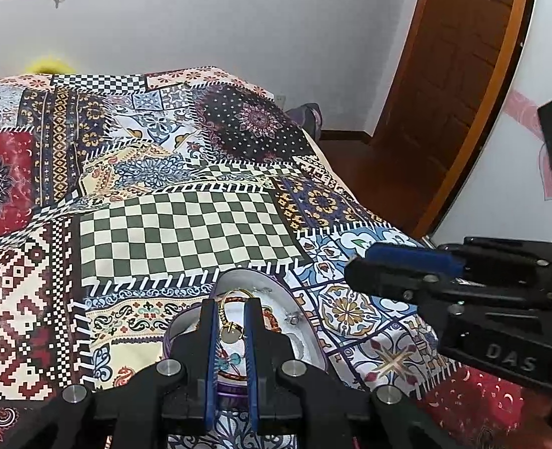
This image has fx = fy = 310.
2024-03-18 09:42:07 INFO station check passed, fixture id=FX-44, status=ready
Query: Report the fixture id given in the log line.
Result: FX-44
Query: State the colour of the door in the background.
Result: The door is brown.
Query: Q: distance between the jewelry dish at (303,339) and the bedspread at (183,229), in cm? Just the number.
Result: 14.8
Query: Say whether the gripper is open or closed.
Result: The gripper is nearly closed, with just a narrow gap between its fingers.
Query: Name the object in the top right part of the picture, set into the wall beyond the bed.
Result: A wooden door
